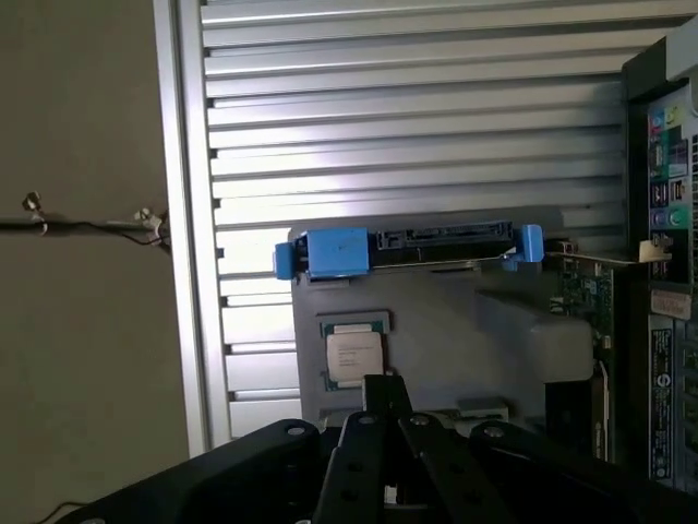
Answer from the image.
Input: Could you check which is nearer to the camera, the blue bracket at [339, 252] or the point at [326, 151]?
[a] the point at [326, 151]
[b] the blue bracket at [339, 252]
Output: b
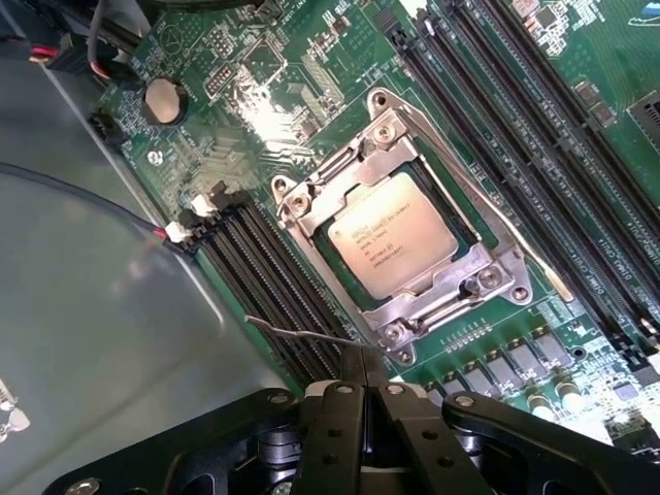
Input: Could you check which is nearer to the camera, the point at [143, 392] or the board at [257, 77]?
[a] the point at [143, 392]
[b] the board at [257, 77]
Output: a
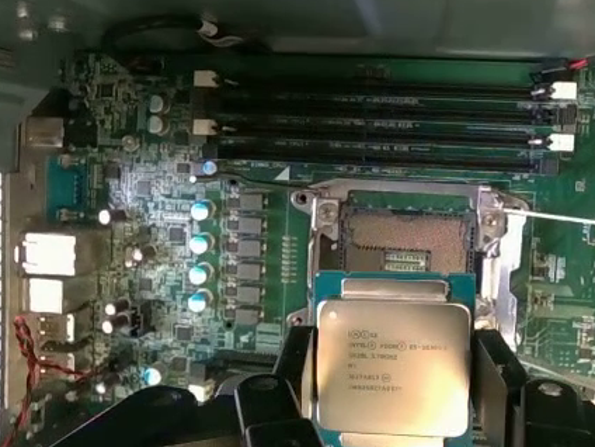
Input: Could you check which is nearer to the camera, the cpu at [393, 360] or the open socket at [395, 242]?
[a] the cpu
[b] the open socket
Output: a
